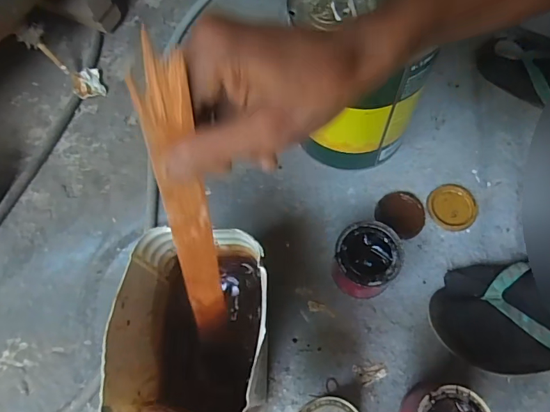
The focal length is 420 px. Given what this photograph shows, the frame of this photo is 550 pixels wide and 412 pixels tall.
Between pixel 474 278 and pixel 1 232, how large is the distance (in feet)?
1.919

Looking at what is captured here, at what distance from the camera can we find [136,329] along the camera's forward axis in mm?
378

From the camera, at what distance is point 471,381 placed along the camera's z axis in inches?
18.00

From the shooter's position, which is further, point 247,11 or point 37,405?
point 247,11

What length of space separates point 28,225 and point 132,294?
0.276 metres

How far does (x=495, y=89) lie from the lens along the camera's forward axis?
589mm

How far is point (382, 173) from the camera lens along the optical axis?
0.560 m

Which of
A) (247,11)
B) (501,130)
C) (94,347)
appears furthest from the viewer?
(247,11)

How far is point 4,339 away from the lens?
0.509m

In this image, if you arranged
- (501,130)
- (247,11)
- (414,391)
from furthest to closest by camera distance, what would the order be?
(247,11), (501,130), (414,391)

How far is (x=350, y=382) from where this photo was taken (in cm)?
46.6

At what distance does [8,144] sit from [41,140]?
43 millimetres

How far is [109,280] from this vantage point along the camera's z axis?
53.1cm

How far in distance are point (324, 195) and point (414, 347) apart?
0.713 feet

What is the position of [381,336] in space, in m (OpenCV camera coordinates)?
(0.125, 0.153, 0.483)

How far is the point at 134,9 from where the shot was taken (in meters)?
0.693

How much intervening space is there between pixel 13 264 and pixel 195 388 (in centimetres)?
29.0

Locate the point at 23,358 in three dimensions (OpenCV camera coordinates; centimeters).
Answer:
(-28.7, 17.4, 50.2)

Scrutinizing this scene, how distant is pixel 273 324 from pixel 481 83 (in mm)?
450

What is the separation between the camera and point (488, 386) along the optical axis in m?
0.452

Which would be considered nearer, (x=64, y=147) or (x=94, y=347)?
(x=94, y=347)

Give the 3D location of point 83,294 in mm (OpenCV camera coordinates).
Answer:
(-231, 108, 526)

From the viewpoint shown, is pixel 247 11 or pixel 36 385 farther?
pixel 247 11
